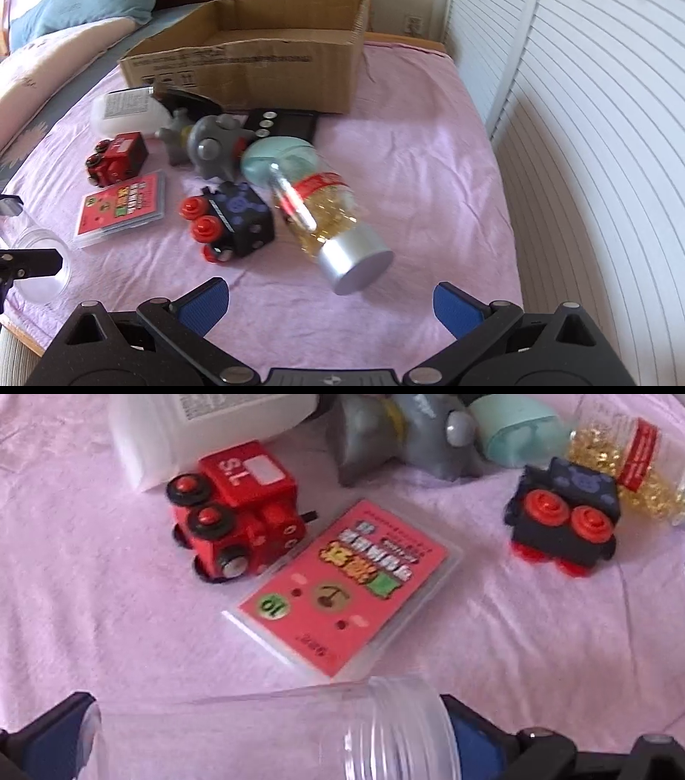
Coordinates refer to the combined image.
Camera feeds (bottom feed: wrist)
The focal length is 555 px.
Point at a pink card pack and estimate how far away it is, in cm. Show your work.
Position in the image: (342, 584)
Edges: (303, 547), (402, 628)
Span in pixels = sqrt((402 - 303)^2 + (628 - 547)^2) = 128 px
True span ≈ 5.0 cm
Distance from the camera = focal length * true span / span in pixels = 555 * 5.0 / 128 = 21.7 cm
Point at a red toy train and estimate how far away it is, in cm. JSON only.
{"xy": [237, 517], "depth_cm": 21.1}
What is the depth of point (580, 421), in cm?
24.7
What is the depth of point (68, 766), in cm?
11.7
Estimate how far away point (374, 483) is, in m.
0.256
